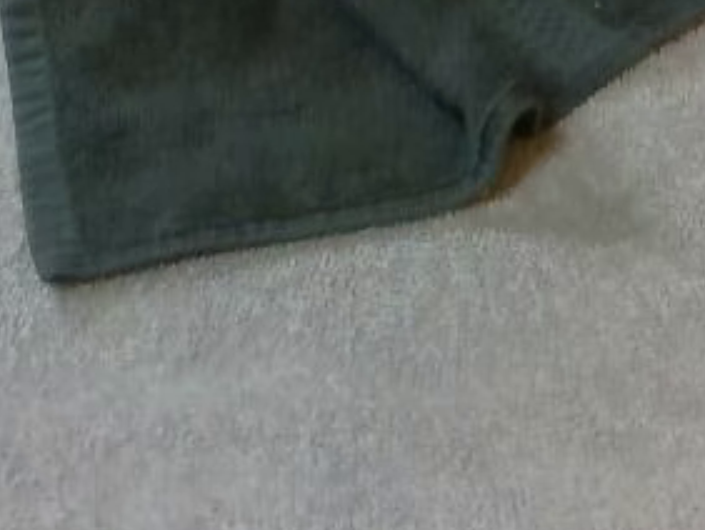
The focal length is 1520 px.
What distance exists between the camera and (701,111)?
0.443m

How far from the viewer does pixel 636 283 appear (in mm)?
407

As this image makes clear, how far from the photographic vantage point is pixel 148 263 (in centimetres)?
43.1

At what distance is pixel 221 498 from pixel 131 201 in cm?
10.3

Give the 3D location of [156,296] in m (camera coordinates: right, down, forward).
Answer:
(-0.055, 0.009, 0.426)

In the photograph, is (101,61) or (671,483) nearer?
(671,483)

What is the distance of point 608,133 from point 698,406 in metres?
0.096

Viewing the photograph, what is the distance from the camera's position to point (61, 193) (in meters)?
0.449

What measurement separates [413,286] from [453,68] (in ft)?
0.218

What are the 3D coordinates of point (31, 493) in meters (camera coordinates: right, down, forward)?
(-0.081, 0.058, 0.388)

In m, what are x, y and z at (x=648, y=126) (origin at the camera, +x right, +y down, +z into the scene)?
(0.086, -0.040, 0.442)

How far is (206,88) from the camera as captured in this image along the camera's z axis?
18.06 inches

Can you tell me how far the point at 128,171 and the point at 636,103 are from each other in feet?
0.494

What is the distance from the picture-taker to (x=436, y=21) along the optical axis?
1.462 ft

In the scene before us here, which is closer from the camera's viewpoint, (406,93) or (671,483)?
(671,483)

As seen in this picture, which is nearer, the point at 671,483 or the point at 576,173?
the point at 671,483

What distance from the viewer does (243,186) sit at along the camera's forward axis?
1.438ft

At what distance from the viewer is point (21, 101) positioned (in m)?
0.476

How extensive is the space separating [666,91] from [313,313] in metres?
0.127

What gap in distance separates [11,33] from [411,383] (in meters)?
0.190

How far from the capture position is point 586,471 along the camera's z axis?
37.2cm
